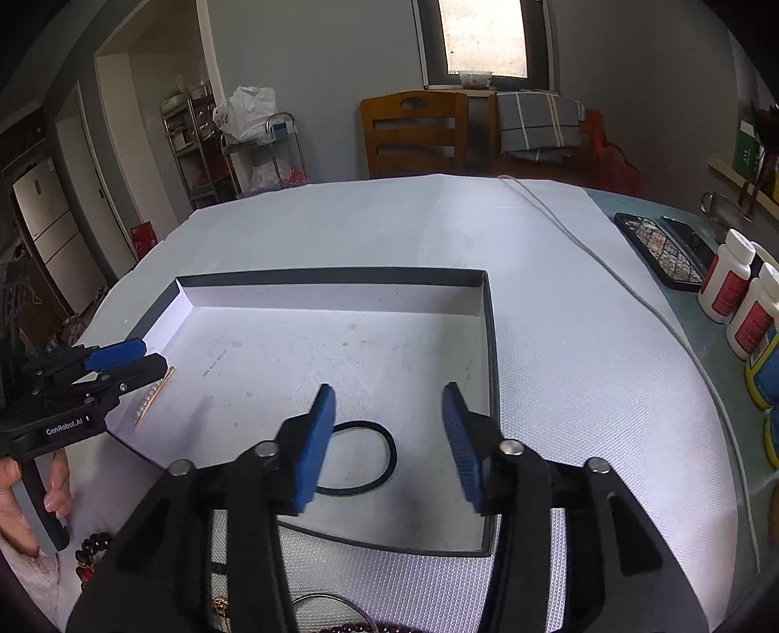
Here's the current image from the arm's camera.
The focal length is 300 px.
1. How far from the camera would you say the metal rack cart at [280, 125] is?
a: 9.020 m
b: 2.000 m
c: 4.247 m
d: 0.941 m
d
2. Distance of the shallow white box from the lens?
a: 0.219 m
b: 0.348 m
a
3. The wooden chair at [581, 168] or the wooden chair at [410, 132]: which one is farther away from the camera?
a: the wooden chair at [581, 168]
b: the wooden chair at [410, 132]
b
